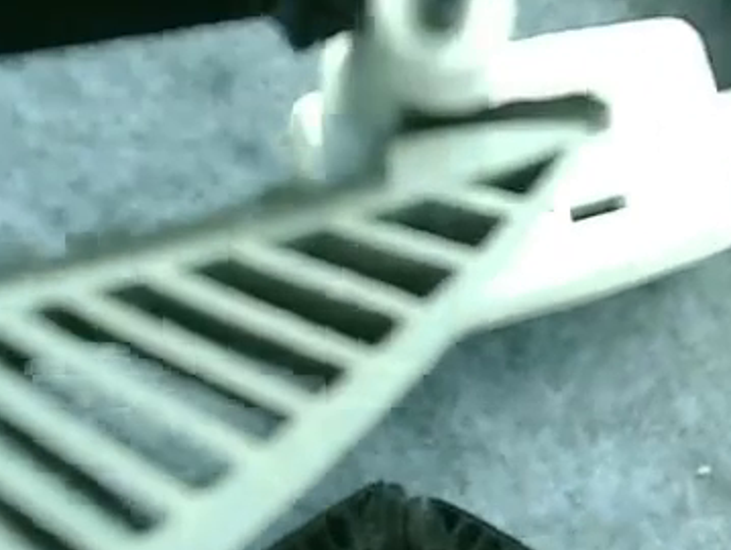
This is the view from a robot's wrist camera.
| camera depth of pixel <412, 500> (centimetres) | 11.5 |
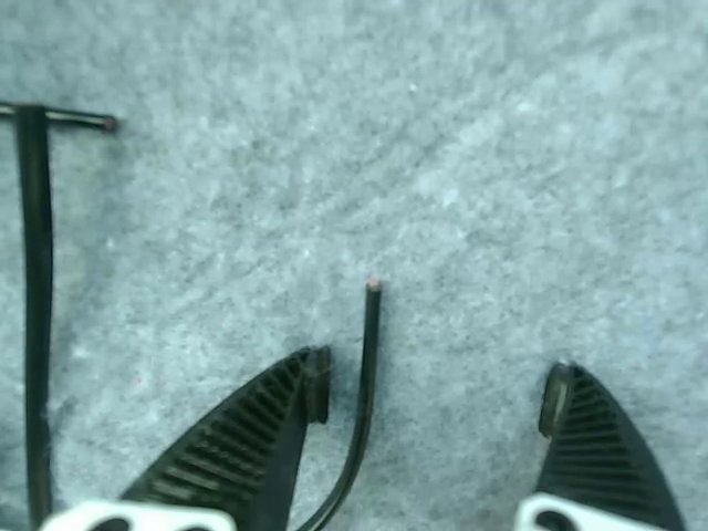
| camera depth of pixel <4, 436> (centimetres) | 12.9 |
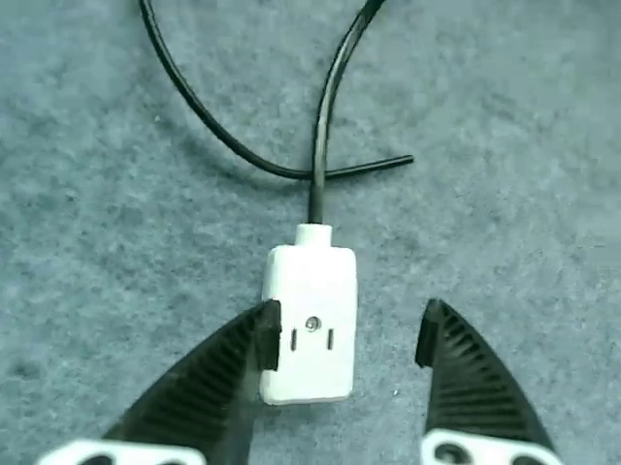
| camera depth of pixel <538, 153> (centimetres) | 19.2 |
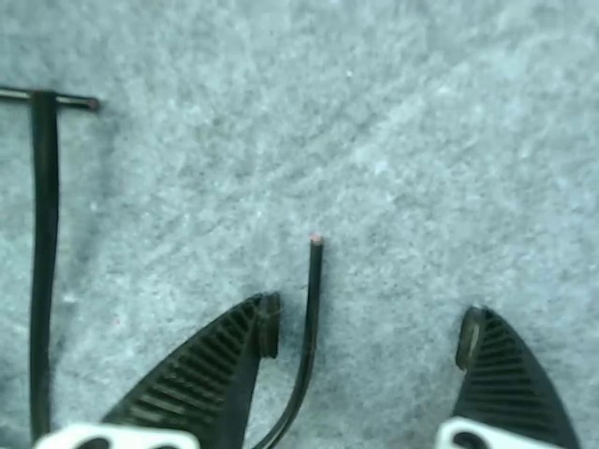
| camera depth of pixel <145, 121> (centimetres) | 10.3 |
